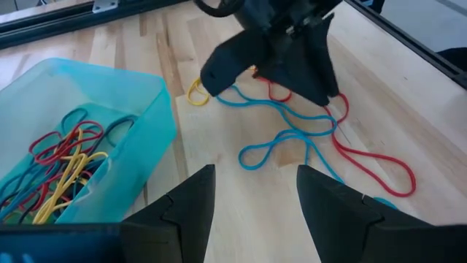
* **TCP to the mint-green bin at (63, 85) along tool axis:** 21.1 cm
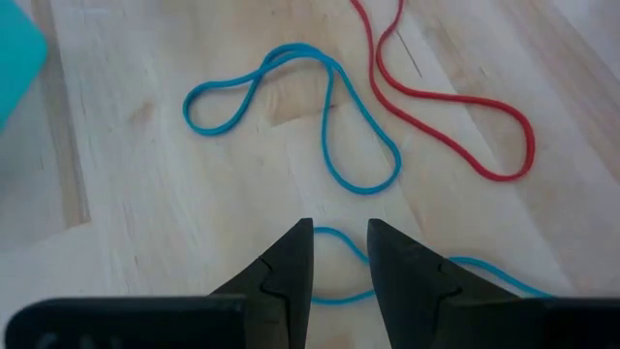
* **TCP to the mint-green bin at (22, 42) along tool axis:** 6.1 cm
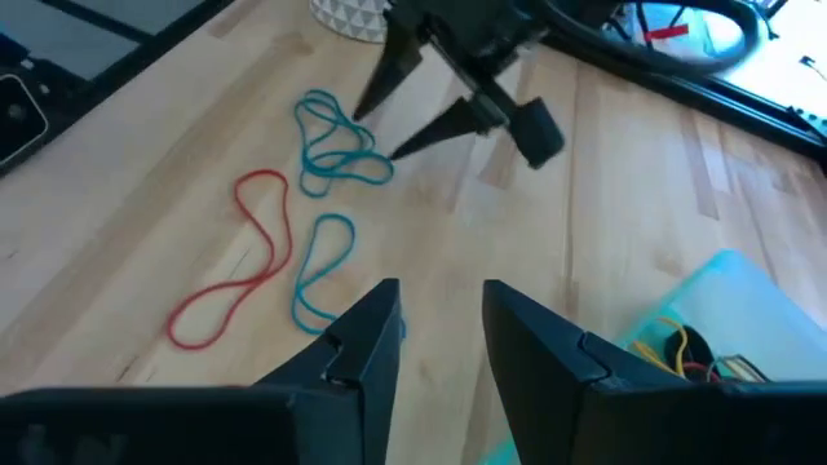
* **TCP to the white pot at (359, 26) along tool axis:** 36.7 cm
